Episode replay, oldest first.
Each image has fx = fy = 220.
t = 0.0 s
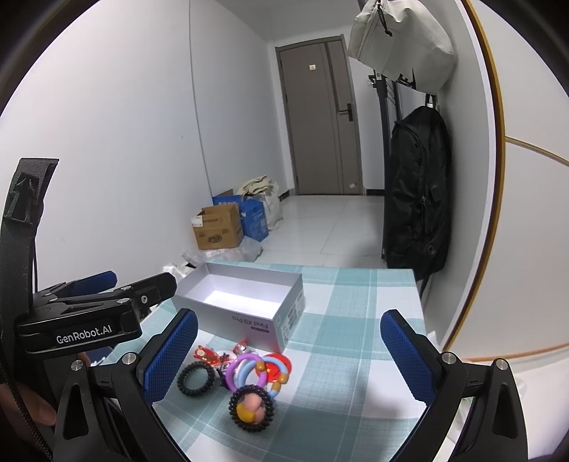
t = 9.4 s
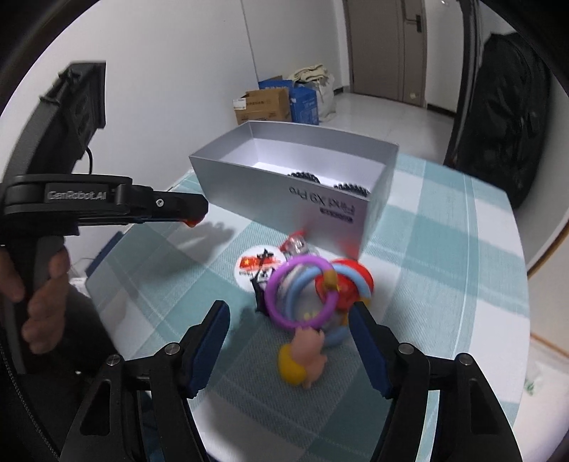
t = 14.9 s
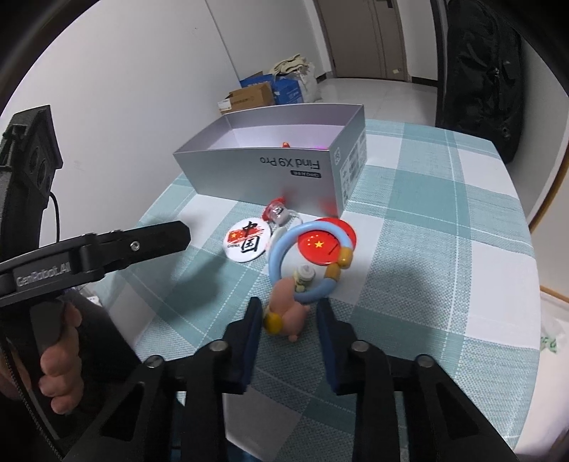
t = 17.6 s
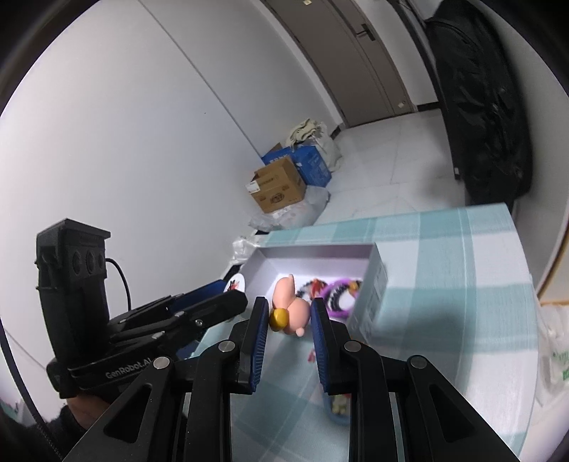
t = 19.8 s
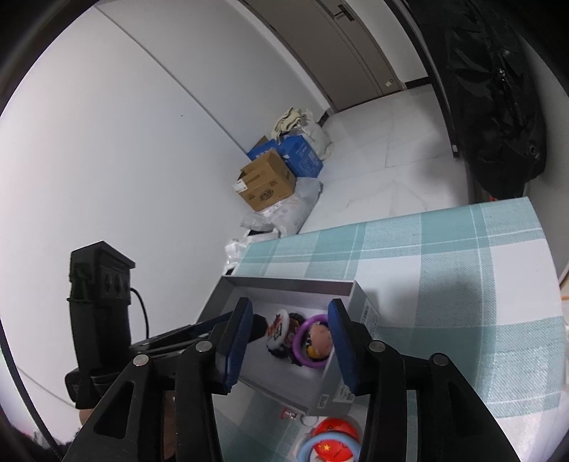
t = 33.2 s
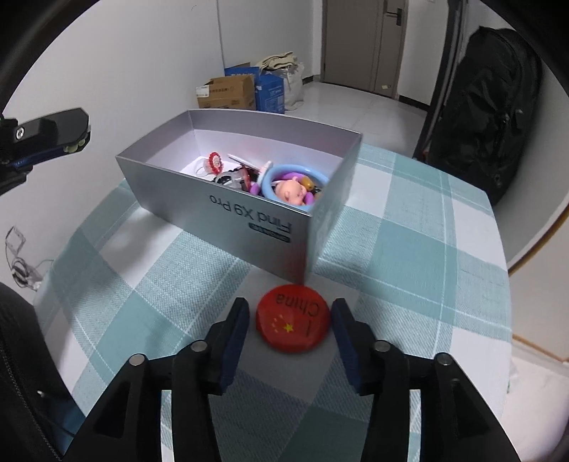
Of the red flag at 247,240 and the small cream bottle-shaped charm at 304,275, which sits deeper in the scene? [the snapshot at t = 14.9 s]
Looks like the red flag.
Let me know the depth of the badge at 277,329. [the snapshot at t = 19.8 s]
The camera is 0.197m from the badge at 277,329.
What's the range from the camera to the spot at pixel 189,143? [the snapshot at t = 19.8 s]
That's 0.983m.
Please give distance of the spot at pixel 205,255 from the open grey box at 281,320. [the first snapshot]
About 1.061m, straight-line.
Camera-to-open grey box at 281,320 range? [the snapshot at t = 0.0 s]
Approximately 0.240m.
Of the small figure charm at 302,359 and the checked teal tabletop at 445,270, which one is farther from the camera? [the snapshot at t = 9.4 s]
The checked teal tabletop, it's more distant.
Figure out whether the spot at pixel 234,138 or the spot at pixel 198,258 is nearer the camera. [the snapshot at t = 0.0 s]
Going with the spot at pixel 198,258.
